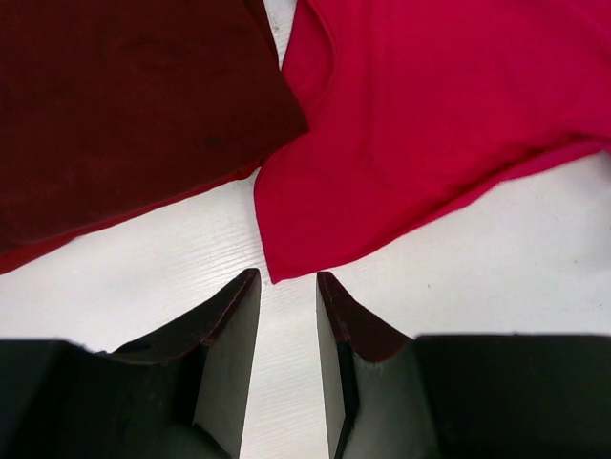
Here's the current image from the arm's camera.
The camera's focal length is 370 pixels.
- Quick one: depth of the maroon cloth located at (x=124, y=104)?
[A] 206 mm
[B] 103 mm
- [A] 206 mm
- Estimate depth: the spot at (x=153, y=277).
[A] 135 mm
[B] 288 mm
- [B] 288 mm
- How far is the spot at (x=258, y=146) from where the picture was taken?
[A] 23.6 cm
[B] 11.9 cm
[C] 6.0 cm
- [A] 23.6 cm
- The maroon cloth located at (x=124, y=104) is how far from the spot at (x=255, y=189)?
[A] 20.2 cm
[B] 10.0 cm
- [B] 10.0 cm
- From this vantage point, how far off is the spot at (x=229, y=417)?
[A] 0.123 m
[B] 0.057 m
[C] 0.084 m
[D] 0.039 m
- [C] 0.084 m
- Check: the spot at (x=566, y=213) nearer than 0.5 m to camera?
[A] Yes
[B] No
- [A] Yes
